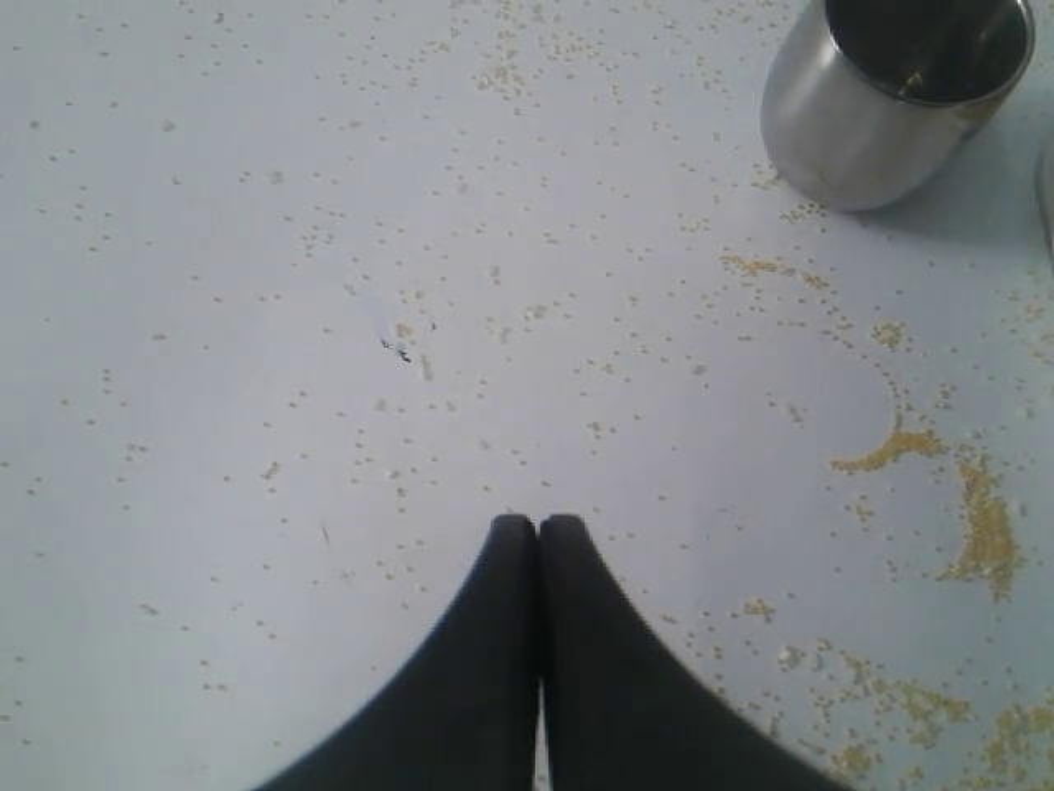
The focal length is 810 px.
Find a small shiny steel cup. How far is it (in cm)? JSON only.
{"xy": [880, 86], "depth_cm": 24.9}
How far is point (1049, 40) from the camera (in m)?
0.342
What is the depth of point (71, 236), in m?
0.307
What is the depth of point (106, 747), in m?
0.253
